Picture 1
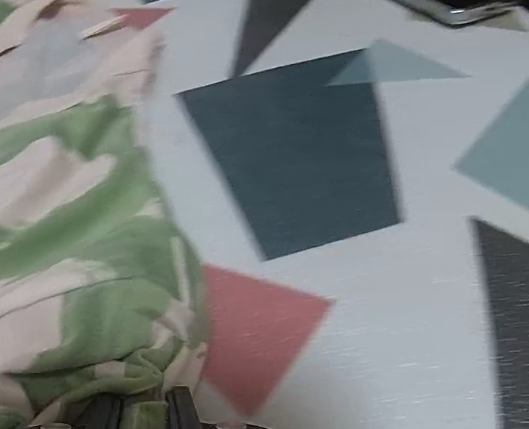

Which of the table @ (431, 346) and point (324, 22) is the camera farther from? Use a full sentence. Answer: Out of the table @ (431, 346) and point (324, 22), the one further from the camera is point (324, 22).
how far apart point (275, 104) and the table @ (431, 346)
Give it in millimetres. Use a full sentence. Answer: The real-world distance between point (275, 104) and the table @ (431, 346) is approximately 162 mm.
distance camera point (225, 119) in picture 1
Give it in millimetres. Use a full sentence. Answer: The photo places point (225, 119) in picture 1 at a depth of 291 mm.
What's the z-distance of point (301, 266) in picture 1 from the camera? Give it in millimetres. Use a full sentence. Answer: The photo places point (301, 266) in picture 1 at a depth of 213 mm.
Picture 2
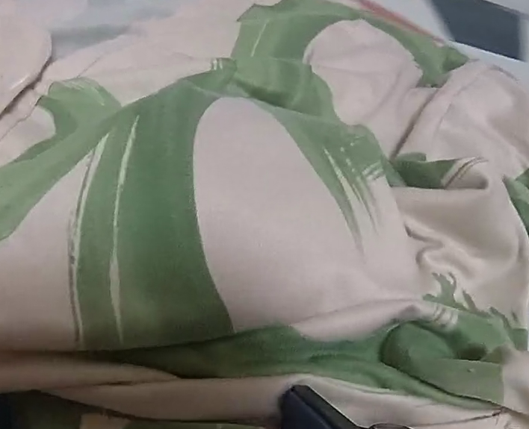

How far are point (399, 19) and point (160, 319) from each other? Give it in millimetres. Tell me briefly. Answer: Point (399, 19) and point (160, 319) are 323 mm apart.
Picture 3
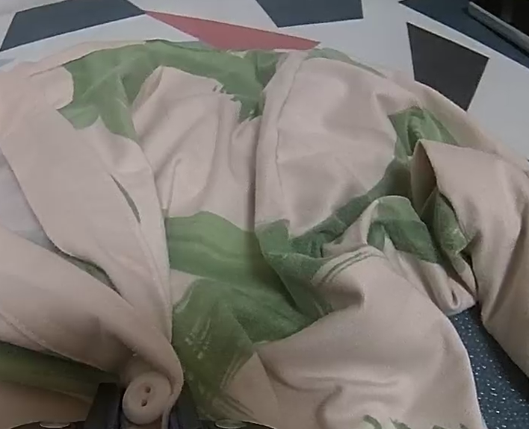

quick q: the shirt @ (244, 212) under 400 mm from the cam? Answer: yep
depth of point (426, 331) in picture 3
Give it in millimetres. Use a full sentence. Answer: Measured from the camera, point (426, 331) in picture 3 is 152 mm away.
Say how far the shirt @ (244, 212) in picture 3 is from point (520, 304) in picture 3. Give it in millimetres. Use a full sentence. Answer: In the real scene, the shirt @ (244, 212) in picture 3 and point (520, 304) in picture 3 are separated by 102 mm, point to point.
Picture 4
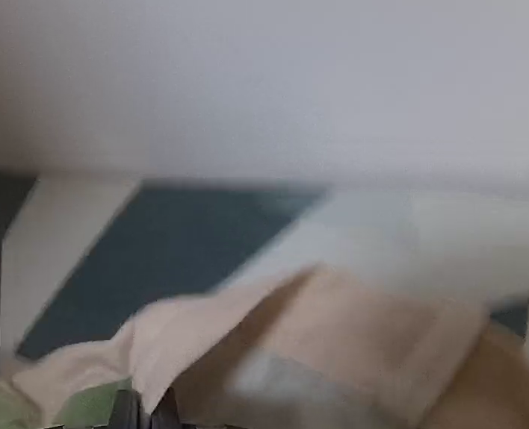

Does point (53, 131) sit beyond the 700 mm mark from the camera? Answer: nope
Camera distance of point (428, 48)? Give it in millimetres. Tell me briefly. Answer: From the lens, point (428, 48) is about 177 mm away.
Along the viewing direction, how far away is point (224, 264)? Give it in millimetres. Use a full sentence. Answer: In this image, the depth of point (224, 264) is roughly 231 mm.
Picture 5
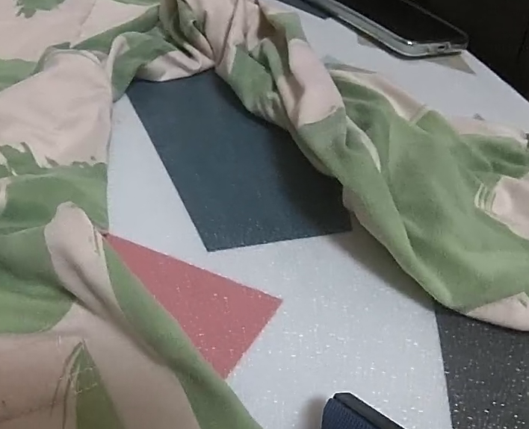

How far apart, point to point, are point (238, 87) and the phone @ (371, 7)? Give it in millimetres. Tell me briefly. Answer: From point (238, 87) to the phone @ (371, 7) it is 187 mm.
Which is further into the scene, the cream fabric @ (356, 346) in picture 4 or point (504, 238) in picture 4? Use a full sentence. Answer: Of the cream fabric @ (356, 346) in picture 4 and point (504, 238) in picture 4, the camera is farther from point (504, 238) in picture 4.
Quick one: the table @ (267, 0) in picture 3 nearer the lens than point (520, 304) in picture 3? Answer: nope
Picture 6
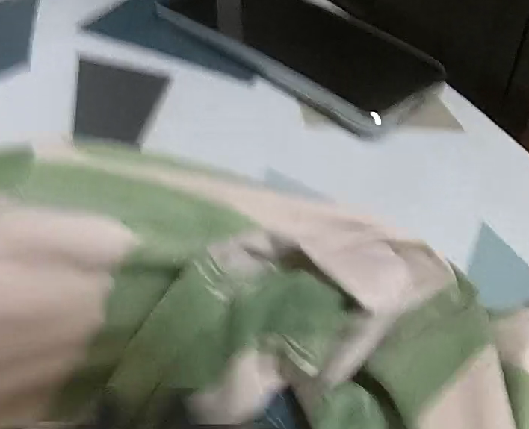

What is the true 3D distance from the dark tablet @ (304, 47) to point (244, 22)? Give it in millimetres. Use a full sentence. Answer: Measured point to point, the dark tablet @ (304, 47) and point (244, 22) are 43 mm apart.
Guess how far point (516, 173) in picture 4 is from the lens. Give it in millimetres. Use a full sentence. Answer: The distance between the lens and point (516, 173) in picture 4 is 193 mm.
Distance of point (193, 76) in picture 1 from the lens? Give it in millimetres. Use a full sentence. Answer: Along the camera's viewing axis, point (193, 76) in picture 1 is 327 mm out.
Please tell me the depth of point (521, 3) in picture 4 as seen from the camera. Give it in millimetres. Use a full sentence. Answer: Looking through the camera, point (521, 3) in picture 4 is about 152 mm away.
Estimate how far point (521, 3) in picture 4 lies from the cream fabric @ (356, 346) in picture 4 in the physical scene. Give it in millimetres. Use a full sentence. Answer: From the cream fabric @ (356, 346) in picture 4 to point (521, 3) in picture 4 it is 115 mm.
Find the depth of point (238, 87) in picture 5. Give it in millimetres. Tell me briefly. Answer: The camera depth at point (238, 87) in picture 5 is 278 mm.
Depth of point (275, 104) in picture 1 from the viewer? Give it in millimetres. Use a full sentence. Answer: The distance between the lens and point (275, 104) in picture 1 is 297 mm.
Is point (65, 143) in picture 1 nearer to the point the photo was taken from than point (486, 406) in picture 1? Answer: nope
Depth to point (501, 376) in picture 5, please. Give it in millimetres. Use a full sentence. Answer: The camera sees point (501, 376) in picture 5 at a depth of 180 mm.
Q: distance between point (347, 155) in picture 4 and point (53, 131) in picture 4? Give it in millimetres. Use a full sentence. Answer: The 3D distance between point (347, 155) in picture 4 and point (53, 131) in picture 4 comes to 155 mm.
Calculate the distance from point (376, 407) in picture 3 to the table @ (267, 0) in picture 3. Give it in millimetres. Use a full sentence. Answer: Measured in 3D, the distance from point (376, 407) in picture 3 to the table @ (267, 0) in picture 3 is 328 mm.
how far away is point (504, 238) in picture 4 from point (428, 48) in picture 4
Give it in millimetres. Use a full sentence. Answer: Point (504, 238) in picture 4 lies at a distance from point (428, 48) in picture 4 of about 73 mm.
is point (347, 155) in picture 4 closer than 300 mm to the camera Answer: yep
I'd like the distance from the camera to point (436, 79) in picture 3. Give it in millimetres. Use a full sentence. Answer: The camera sees point (436, 79) in picture 3 at a depth of 316 mm.
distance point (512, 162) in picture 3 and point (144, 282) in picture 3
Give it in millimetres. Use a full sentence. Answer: The 3D distance between point (512, 162) in picture 3 and point (144, 282) in picture 3 comes to 139 mm.
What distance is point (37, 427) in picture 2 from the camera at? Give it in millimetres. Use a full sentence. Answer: The distance between the lens and point (37, 427) in picture 2 is 122 mm.
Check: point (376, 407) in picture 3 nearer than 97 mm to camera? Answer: nope
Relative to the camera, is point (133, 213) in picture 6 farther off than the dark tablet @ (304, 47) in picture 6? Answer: nope
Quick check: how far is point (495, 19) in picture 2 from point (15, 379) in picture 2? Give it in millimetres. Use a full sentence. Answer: The Euclidean distance from point (495, 19) in picture 2 to point (15, 379) in picture 2 measures 454 mm.
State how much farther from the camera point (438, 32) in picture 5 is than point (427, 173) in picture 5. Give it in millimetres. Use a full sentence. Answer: Relative to point (427, 173) in picture 5, point (438, 32) in picture 5 is further back by 170 mm.
